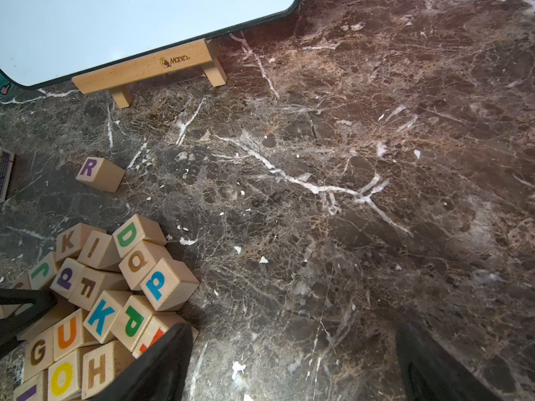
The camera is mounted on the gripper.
(1) Would the whiteboard at x=48, y=36 get closer to the centre if the camera's view shifted right?
Solution: No
(2) If the left side of the image is trimmed away right up to the gripper, is the wooden easel at x=196, y=53 removed?
Solution: Yes
(3) Should a person facing the camera turn right to look at the whiteboard at x=48, y=36?
Solution: Yes
(4) Suppose the gripper grabbed at its current spot and missed the wooden easel at x=196, y=53; from the camera's view, was the wooden easel at x=196, y=53 to the right or left of the miss?
Solution: Left
(5) For the slowest grab of the block at x=169, y=285, should the gripper parked at the right or left edge of the picture be used?
Solution: Right
